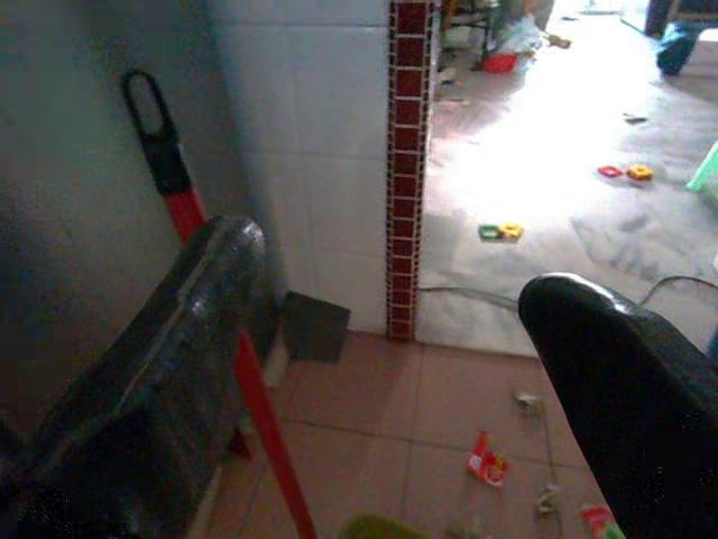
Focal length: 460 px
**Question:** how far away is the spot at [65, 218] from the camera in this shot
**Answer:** 0.487 m.

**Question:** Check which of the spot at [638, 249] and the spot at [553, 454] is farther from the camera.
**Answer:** The spot at [638, 249].

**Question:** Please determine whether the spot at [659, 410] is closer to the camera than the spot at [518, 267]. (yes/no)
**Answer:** Yes.

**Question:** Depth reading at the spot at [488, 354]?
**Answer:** 1.133 m.

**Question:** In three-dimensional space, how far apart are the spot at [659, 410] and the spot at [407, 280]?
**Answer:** 0.992 m.

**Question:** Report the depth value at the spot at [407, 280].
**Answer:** 1.055 m.

